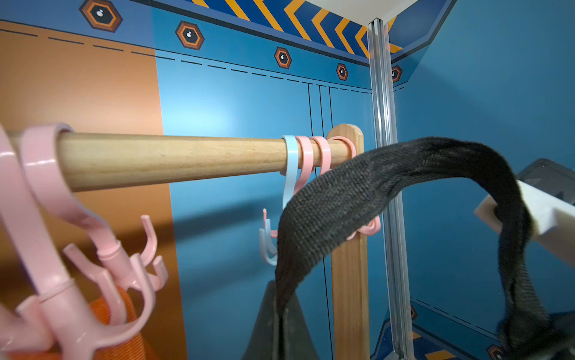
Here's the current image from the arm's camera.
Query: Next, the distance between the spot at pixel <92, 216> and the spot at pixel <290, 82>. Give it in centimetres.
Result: About 44.1 cm.
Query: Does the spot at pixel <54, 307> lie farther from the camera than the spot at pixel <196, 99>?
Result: No.
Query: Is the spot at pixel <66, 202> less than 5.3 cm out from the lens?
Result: No.
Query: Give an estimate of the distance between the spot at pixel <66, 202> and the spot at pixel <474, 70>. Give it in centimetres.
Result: About 68.1 cm.
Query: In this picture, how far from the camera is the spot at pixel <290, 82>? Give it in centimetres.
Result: About 46.5 cm.
